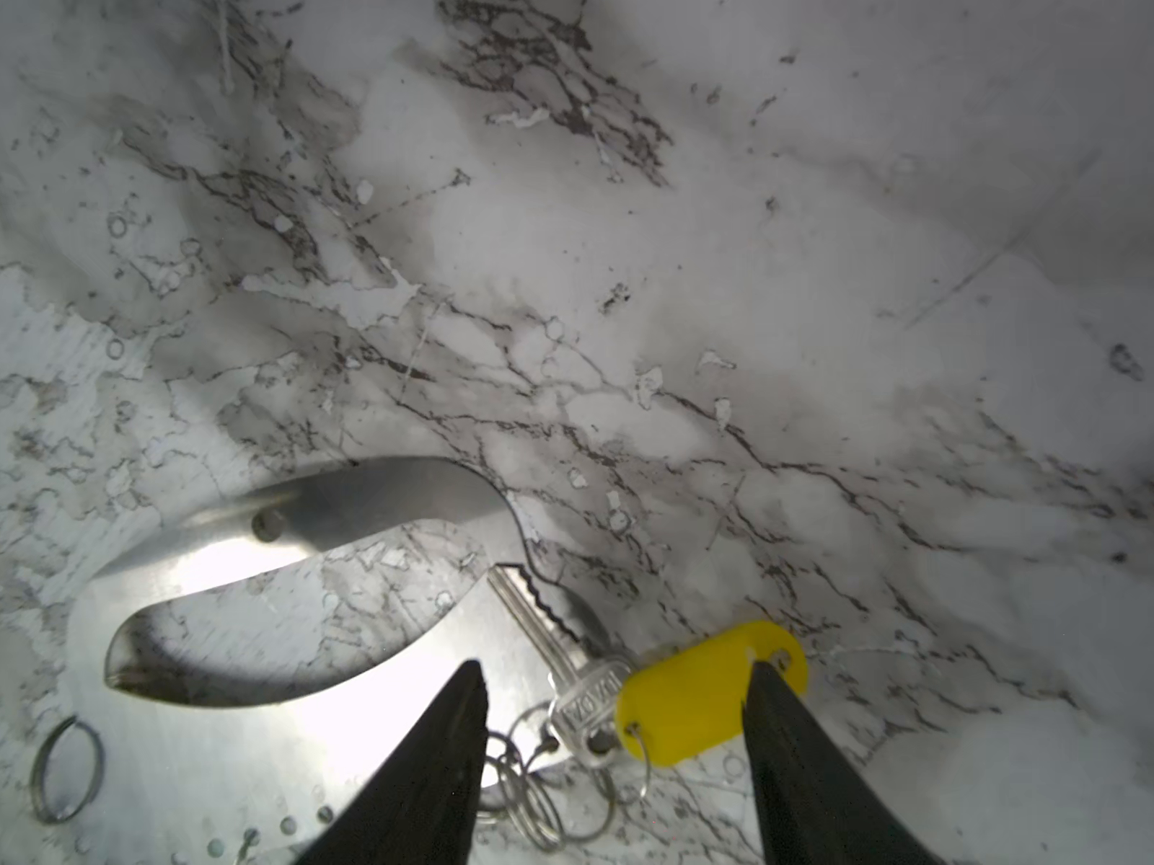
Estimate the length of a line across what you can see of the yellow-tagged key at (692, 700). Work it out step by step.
Physical size: about 4.5 cm
Opposite edges: (630, 730), (801, 650)
Size in the image = sqrt((801 - 630)^2 + (730 - 650)^2) = 189 px
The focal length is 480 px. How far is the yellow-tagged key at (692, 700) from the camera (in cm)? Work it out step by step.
Distance from the camera = focal length * physical size / size in the image = 480 * 4.5 / 189 = 11.4 cm
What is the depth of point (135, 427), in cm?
13.3
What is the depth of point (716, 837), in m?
0.123
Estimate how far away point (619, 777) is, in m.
0.124
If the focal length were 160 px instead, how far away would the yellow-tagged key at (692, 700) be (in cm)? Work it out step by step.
Distance from the camera = focal length * physical size / size in the image = 160 * 4.5 / 189 = 3.8 cm
